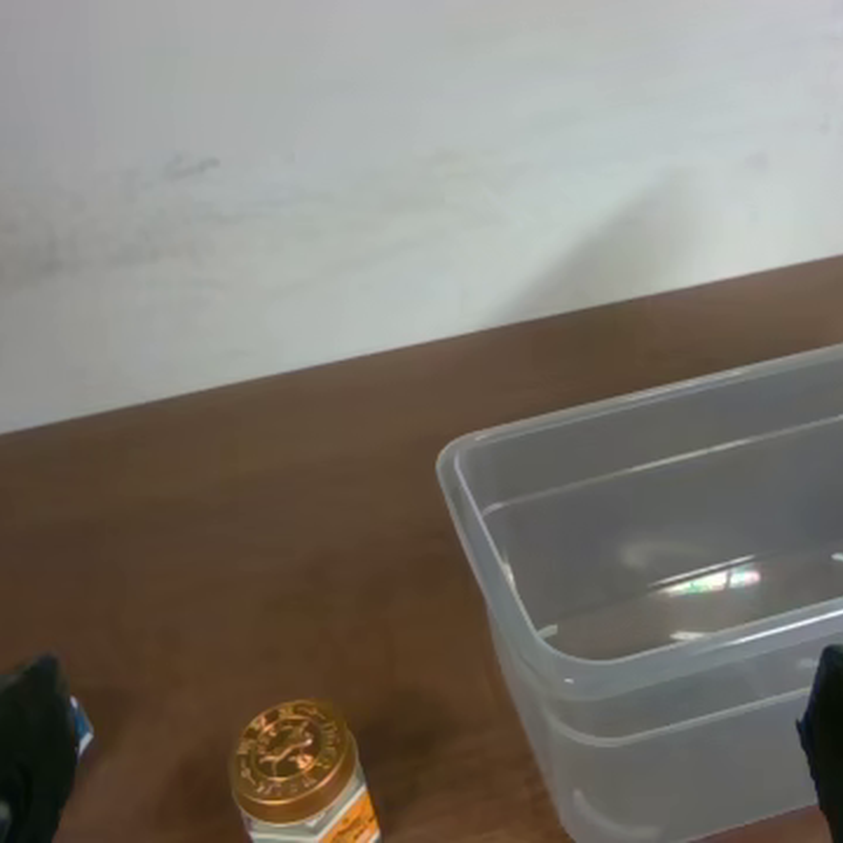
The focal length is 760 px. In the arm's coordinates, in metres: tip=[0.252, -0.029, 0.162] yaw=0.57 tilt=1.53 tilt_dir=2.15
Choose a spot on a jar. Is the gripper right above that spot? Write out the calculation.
Jar: pixel (300, 797)
Where the gripper would land: below the image
Offset right in the image ≈ -0.060 m
Offset up in the image ≈ 0.078 m
Image right, in the arm's axes = (cos(yaw), sin(yaw)) = (cos(0.57), sin(0.57)) = (0.842, 0.540)
Image up, in the arm's axes = (-sin(yaw), cos(yaw)) = (-0.540, 0.842)
Move = offset right × image right + offset up × image up = -0.060 × (0.842, 0.540) + 0.078 × (-0.540, 0.842) = (-0.093, 0.033) m
New position = tip + move = (0.252, -0.029) + (-0.093, 0.033) = (0.159, 0.004) m
Length of the move = √((-0.093)² + 0.033²) = 0.099 m
Lined up (within 0.02 m)? 0.099 ≥ 0.02, so no
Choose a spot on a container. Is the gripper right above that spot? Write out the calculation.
Container: pixel (734, 518)
Where the gripper would land: below the image
Offset right in the image ≈ 0.111 m
Offset up in the image ≈ 0.214 m
Image right, in the arm's axes = (cos(yaw), sin(yaw)) = (cos(0.57), sin(0.57)) = (0.842, 0.540)
Image up, in the arm's axes = (-sin(yaw), cos(yaw)) = (-0.540, 0.842)
Move = offset right × image right + offset up × image up = 0.111 × (0.842, 0.540) + 0.214 × (-0.540, 0.842) = (-0.022, 0.240) m
New position = tip + move = (0.252, -0.029) + (-0.022, 0.240) = (0.230, 0.211) m
Length of the move = √((-0.022)² + 0.240²) = 0.241 m
Lined up (within 0.02 m)? 0.241 ≥ 0.02, so no
